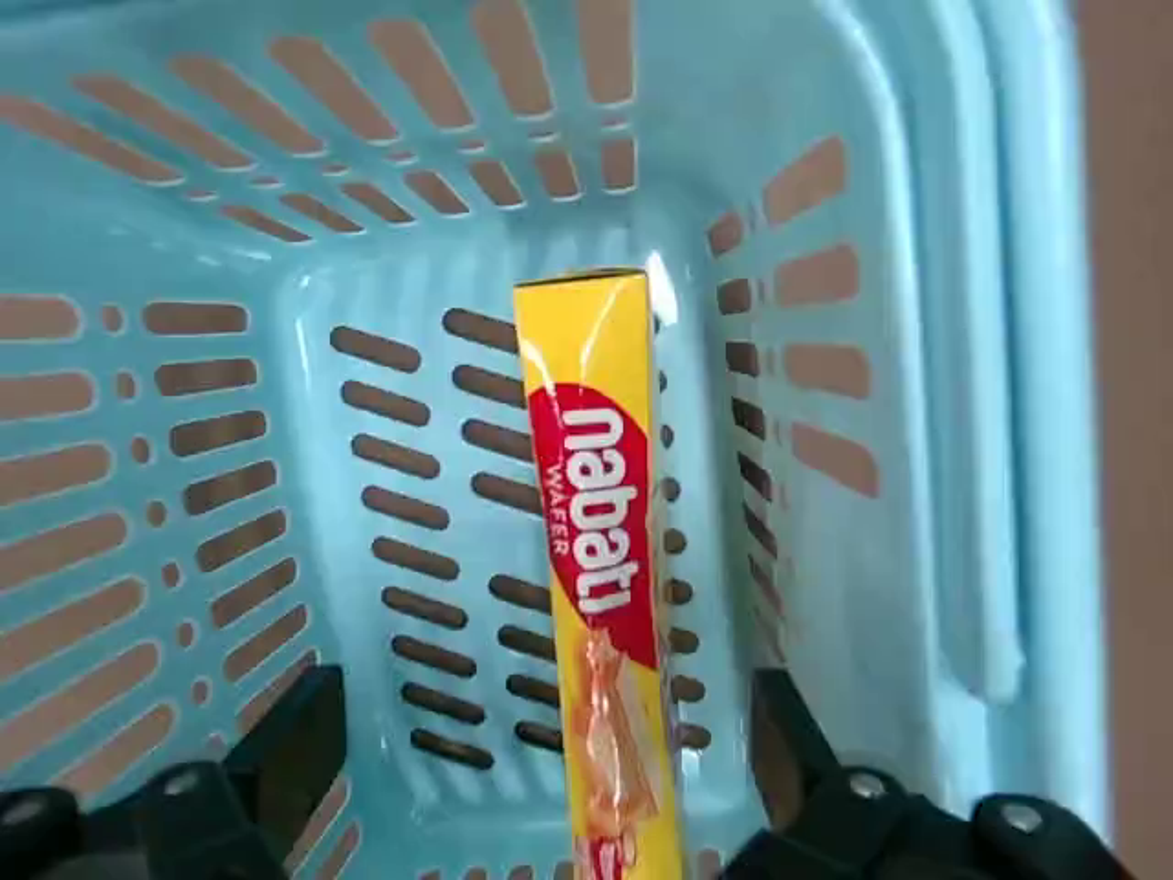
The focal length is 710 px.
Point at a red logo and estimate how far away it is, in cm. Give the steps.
Pixel: (592, 450)
Edges: (582, 386), (620, 649)
Apparent size = √((620 - 582)² + (649 - 386)²) = 266 px
Actual size ≈ 7.2 cm
Distance = focal length × actual size / apparent size = 710 × 7.2 / 266 = 19.2 cm
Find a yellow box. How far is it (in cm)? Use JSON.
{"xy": [583, 325], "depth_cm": 18.3}
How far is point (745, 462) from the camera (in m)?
0.248
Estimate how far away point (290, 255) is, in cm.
26.3
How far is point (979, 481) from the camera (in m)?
0.105
